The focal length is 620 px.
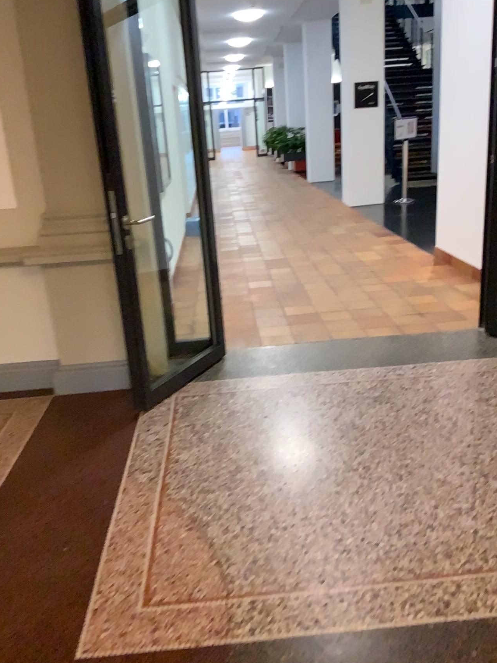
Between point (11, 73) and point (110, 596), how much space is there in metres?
2.68

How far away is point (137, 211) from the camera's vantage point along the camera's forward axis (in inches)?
143

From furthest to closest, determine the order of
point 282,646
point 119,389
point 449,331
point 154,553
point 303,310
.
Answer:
point 303,310 → point 449,331 → point 119,389 → point 154,553 → point 282,646

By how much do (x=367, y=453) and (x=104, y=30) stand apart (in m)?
2.56

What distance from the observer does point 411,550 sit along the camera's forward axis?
224cm

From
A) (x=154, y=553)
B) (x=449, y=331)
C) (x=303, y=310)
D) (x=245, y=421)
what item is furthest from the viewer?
(x=303, y=310)

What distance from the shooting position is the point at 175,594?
2112 millimetres

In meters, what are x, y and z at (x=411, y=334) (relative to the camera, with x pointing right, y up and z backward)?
(1.13, -0.02, -4.32)

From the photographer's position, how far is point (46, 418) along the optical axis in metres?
3.49

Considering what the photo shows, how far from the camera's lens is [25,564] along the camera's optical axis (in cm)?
230

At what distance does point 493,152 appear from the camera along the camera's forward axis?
371cm

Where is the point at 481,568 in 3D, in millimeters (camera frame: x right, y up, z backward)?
(789, -798, -2131)

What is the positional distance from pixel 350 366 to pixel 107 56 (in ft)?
7.49

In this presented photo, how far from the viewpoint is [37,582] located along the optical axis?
2209mm

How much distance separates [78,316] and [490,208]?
262 cm

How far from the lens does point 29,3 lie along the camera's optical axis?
10.4ft

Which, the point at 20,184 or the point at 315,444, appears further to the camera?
the point at 20,184

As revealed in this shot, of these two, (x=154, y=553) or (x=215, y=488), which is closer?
(x=154, y=553)

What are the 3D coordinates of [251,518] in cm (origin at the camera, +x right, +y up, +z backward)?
(1, -74, -248)

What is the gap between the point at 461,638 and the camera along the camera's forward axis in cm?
187

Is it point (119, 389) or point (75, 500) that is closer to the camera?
point (75, 500)

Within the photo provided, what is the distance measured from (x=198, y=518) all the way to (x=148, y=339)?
176cm

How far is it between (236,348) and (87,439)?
1.40m
